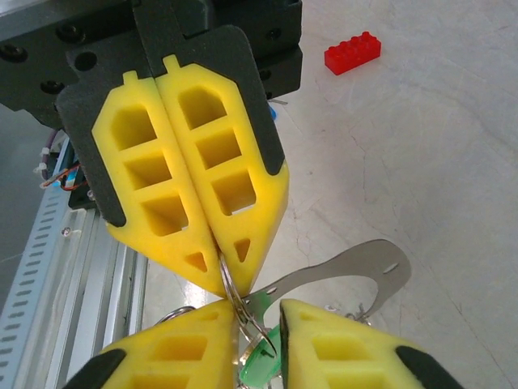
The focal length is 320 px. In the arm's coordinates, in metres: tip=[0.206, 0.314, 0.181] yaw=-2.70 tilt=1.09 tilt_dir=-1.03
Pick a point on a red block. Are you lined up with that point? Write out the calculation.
Red block: pixel (353, 53)
Where the gripper would land, going straight down: (301, 378)
Offset right in the image ~ 0.095 m
Offset up in the image ~ 0.347 m
Image right, in the arm's axes = (cos(yaw), sin(yaw)) = (cos(-2.70), sin(-2.70)) = (-0.904, -0.427)
Image up, in the arm's axes = (-sin(yaw), cos(yaw)) = (0.427, -0.904)
Move = offset right * image right + offset up * image up = 0.095 * (-0.904, -0.427) + 0.347 * (0.427, -0.904) = (0.062, -0.354) m
New position = tip + move = (0.206, 0.314) + (0.062, -0.354) = (0.268, -0.040) m
Distance to move = sqrt(0.062**2 + (-0.354)**2) = 0.359 m
Lined up (within 0.02 m)? 0.359 >= 0.02, so no
